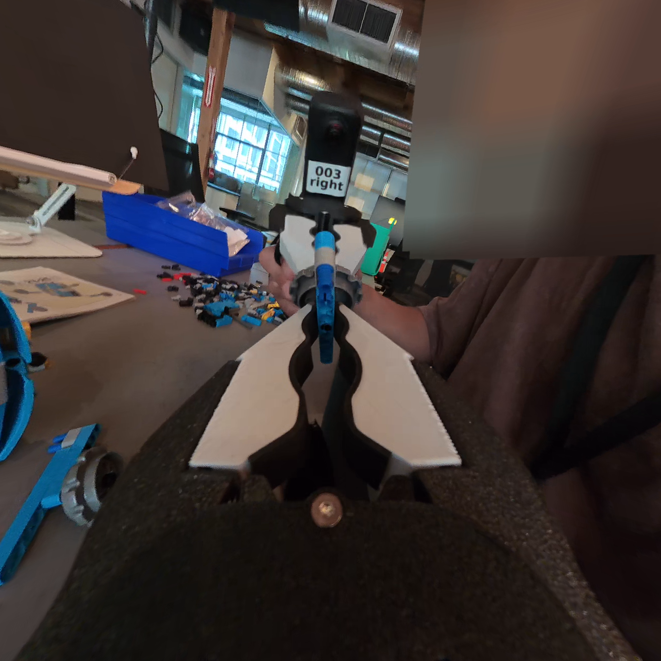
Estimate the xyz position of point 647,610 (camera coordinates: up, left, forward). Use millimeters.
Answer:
(-176, -199, 175)

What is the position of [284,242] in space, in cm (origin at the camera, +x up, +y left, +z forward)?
(6.2, 3.3, 19.5)

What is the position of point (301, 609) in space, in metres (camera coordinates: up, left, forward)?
(-0.041, 0.004, 0.040)

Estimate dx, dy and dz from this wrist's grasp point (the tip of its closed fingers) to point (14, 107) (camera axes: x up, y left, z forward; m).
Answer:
(0.264, 0.394, 0.193)

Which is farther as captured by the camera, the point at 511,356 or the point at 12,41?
the point at 12,41

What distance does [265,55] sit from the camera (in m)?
4.49

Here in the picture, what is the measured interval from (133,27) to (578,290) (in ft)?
2.57

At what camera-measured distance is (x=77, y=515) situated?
13.6 cm

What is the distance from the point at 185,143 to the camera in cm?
165.5

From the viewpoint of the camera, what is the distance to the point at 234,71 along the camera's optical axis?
459.8cm

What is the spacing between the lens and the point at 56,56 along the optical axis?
0.38m

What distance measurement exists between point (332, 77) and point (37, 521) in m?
6.21

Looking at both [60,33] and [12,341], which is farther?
[60,33]

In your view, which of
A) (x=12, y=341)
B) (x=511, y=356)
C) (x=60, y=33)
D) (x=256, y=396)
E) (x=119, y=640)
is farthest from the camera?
(x=60, y=33)

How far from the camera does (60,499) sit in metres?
0.15

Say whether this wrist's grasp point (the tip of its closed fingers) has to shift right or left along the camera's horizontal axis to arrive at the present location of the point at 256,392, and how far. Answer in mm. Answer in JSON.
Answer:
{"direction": "left", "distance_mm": 22}

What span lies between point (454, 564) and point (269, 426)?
4.7 cm

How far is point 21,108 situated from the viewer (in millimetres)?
351

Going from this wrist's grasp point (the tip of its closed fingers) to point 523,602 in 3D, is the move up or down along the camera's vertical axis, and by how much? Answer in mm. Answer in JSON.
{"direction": "down", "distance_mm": 55}

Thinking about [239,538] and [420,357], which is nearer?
[239,538]

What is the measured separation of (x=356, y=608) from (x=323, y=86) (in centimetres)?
618.4

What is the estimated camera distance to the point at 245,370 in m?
0.09

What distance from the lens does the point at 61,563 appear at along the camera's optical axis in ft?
0.44

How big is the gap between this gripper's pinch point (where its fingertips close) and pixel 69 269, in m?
0.48

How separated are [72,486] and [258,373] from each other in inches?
5.34

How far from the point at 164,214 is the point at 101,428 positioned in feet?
1.69

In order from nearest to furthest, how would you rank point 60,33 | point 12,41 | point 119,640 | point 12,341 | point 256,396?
point 119,640 < point 256,396 < point 12,341 < point 12,41 < point 60,33
